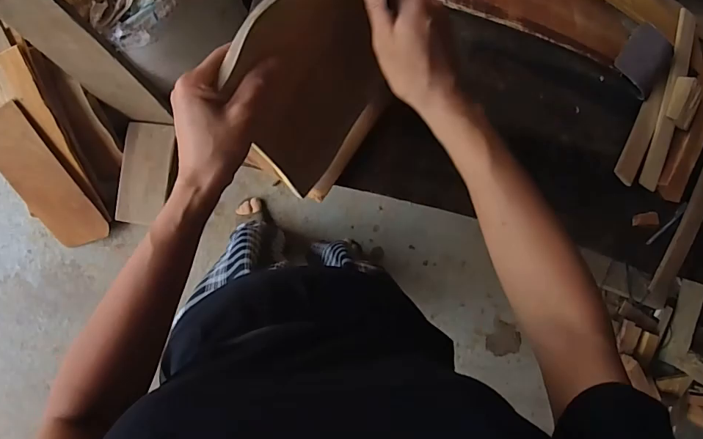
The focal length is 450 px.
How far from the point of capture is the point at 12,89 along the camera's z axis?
32.97 inches

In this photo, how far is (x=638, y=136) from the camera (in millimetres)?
594

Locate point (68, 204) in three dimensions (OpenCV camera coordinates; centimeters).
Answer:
(-77.8, -5.0, 107.3)

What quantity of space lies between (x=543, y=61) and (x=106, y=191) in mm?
1117

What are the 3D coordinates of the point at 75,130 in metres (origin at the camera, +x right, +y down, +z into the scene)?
(-0.690, -0.238, 0.976)

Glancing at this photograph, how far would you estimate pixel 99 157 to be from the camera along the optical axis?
1.079 metres

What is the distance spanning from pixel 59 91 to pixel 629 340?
1990mm

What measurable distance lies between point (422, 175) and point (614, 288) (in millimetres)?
1191

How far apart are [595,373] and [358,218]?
1.073 metres

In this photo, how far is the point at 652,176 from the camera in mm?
611

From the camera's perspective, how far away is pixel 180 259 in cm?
31.9

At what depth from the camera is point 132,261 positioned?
301 mm

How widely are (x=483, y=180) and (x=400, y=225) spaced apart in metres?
1.001

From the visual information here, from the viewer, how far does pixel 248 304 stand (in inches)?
15.14

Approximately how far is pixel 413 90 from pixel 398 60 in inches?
1.03

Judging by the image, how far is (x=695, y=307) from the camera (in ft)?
4.503

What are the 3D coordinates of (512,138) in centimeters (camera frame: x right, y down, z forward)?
(23.5, -11.8, 62.0)

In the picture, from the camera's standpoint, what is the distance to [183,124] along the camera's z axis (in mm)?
320
